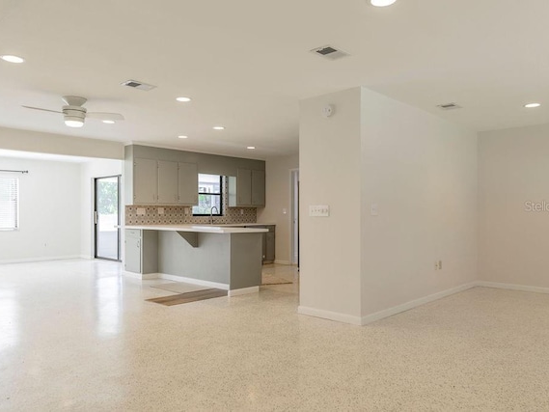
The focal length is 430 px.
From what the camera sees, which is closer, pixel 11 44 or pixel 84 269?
pixel 11 44

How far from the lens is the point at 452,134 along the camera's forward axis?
5.79 meters

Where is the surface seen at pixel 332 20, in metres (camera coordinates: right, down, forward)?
(0.37, -1.18, 2.74)

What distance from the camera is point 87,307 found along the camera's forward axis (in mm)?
4950

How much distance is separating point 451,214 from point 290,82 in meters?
3.03

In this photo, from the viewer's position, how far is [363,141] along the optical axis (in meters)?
4.20

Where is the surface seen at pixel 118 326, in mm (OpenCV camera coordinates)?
(-1499, 1157, 4120)

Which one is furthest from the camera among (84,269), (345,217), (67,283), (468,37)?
(84,269)

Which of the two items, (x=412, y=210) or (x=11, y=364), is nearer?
(x=11, y=364)

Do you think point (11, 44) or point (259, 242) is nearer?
point (11, 44)

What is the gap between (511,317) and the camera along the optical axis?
4.51m

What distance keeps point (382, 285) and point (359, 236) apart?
0.65 meters

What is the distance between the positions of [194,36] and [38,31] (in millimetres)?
1028

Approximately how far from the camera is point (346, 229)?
4.30m

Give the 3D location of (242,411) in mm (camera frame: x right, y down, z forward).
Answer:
(-177, 1140, 2386)

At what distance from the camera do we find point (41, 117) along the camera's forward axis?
5.40 metres

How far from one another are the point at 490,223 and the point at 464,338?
3104 millimetres

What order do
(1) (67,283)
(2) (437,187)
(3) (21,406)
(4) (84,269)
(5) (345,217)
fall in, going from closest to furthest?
(3) (21,406) < (5) (345,217) < (2) (437,187) < (1) (67,283) < (4) (84,269)

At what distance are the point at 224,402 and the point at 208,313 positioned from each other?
2245 mm

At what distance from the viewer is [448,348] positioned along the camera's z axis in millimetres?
3493

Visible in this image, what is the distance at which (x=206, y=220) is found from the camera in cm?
893

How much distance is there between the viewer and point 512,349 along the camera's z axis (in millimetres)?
3479

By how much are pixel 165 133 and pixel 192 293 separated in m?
2.51
